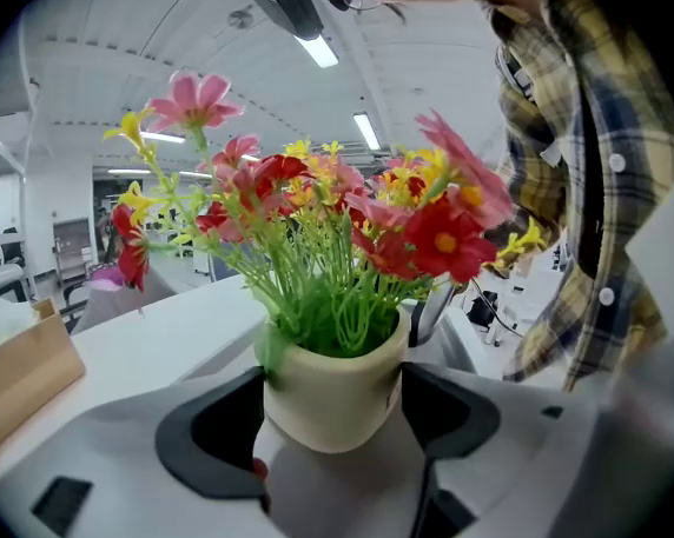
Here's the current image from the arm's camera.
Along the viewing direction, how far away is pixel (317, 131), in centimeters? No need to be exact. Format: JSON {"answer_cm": 320}
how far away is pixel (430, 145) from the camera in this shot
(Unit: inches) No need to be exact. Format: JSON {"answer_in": 126}
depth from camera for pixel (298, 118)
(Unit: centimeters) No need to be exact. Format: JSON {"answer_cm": 272}
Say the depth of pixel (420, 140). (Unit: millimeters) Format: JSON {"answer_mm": 3119}
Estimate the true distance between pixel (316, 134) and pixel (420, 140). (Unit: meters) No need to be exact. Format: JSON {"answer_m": 2.16}
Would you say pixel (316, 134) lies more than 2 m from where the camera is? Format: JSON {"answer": true}
